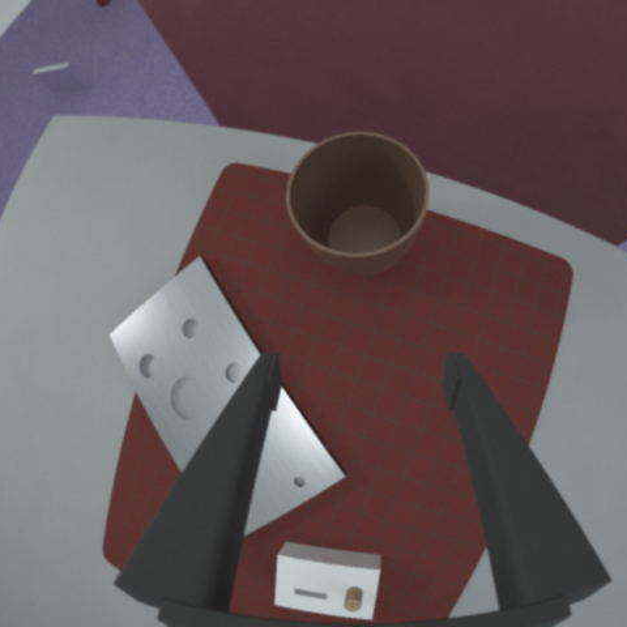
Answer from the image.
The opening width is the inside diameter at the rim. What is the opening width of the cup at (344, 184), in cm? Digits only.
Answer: 8.1
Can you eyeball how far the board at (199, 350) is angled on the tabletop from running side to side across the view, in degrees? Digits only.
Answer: 55
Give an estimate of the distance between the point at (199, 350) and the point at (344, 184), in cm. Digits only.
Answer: 17.4
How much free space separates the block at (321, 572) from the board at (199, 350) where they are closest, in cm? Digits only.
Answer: 2.3
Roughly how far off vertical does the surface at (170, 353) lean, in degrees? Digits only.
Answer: 90
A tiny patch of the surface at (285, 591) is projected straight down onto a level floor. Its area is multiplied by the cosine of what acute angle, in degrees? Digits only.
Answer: 0
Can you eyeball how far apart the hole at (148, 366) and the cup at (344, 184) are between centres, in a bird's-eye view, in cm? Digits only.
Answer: 21.3
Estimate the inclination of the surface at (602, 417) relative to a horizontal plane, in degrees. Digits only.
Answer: 0
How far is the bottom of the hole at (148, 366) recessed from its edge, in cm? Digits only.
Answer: 0.6
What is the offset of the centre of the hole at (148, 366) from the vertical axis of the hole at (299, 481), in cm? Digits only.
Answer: 16.0
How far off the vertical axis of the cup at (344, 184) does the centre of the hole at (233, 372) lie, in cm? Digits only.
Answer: 14.8
